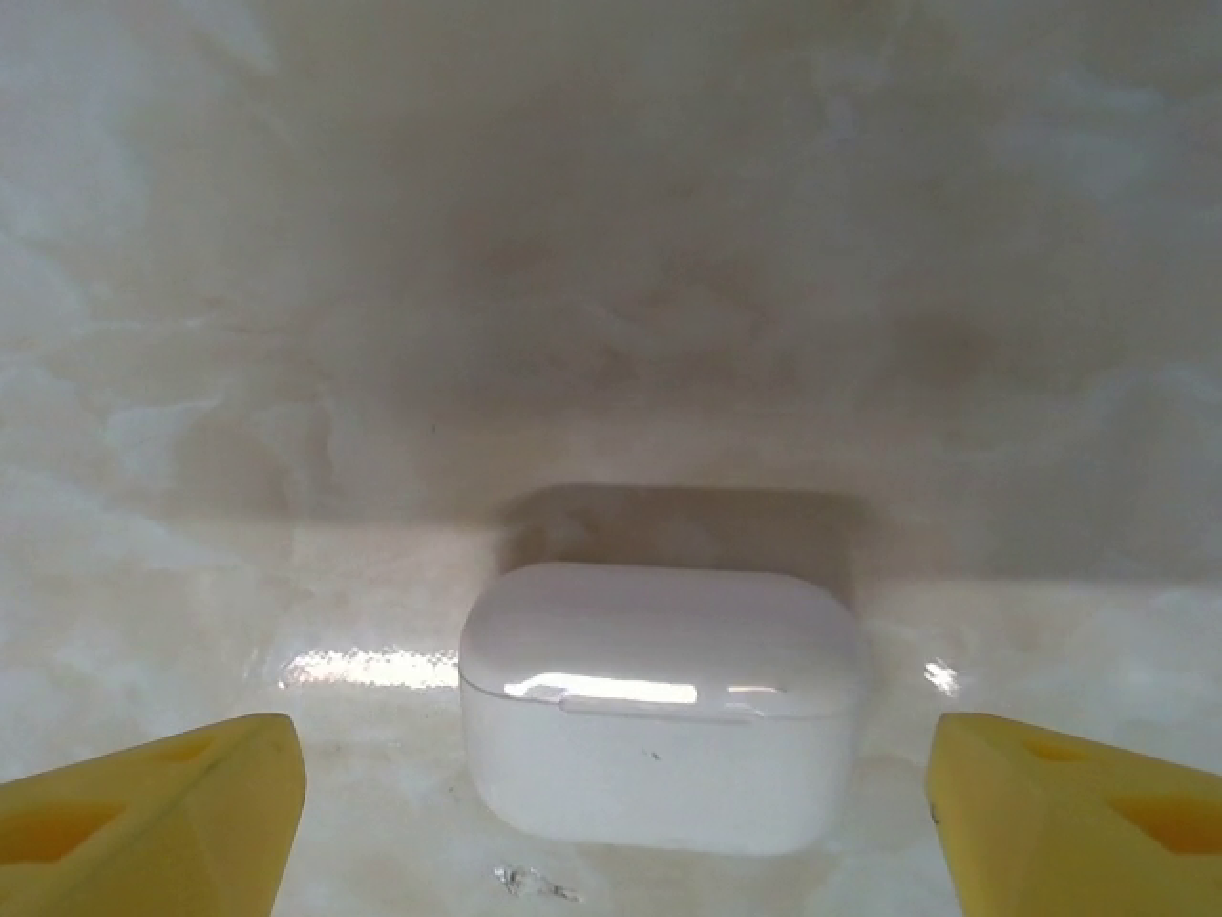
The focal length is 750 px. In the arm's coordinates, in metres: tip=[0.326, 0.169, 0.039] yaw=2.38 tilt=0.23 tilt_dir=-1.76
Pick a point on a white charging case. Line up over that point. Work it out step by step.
White charging case: pixel (652, 707)
Where the gripper would land: (626, 698)
Offset right in the picture ~ 0.004 m
Offset up in the picture ~ -0.002 m
Picture right, in the arm's axes = (cos(yaw), sin(yaw)) = (cos(2.38), sin(2.38)) = (-0.724, 0.690)
Picture up, in the arm's axes = (-sin(yaw), cos(yaw)) = (-0.690, -0.724)
Move = offset right * picture right + offset up * picture up = 0.004 * (-0.724, 0.690) + (-0.002) * (-0.690, -0.724) = (-0.002, 0.004) m
Goal = tip + move = (0.326, 0.169) + (-0.002, 0.004) = (0.324, 0.173) m
Distance to move = sqrt((-0.002)**2 + 0.004**2) = 0.004 m
Already lined up (within 0.02 m)? 0.004 < 0.02, so yes
